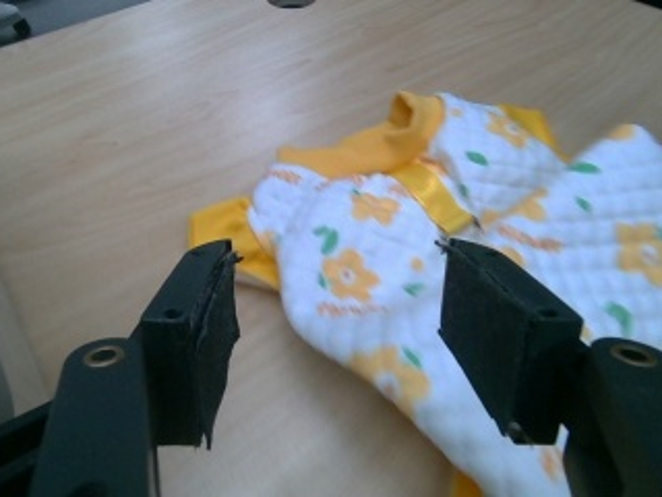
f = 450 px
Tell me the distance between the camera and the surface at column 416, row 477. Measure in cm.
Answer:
17.7
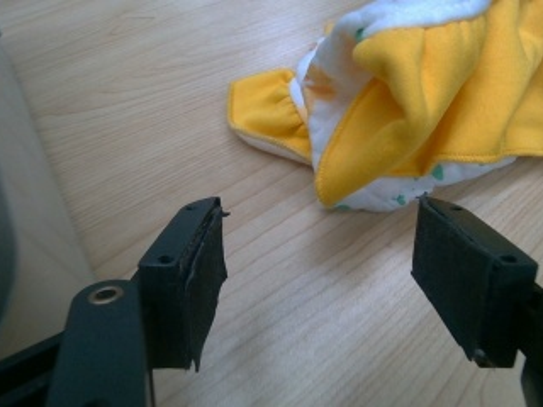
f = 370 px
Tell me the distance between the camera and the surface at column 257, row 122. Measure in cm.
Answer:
18.1
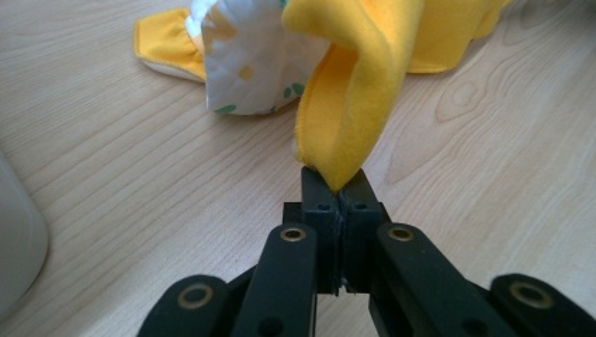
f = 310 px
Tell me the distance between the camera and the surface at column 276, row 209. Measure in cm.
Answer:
15.1
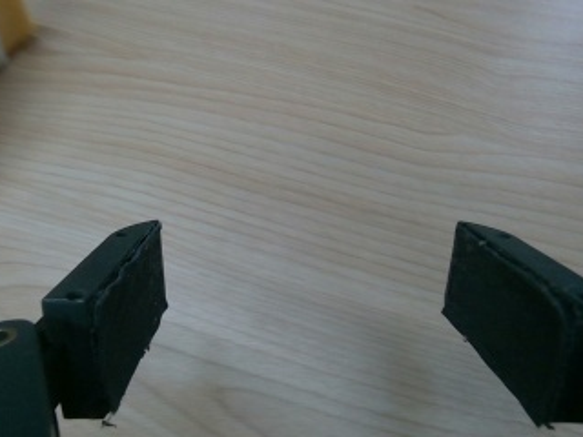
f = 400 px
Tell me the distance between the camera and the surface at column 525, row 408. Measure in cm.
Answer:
7.4
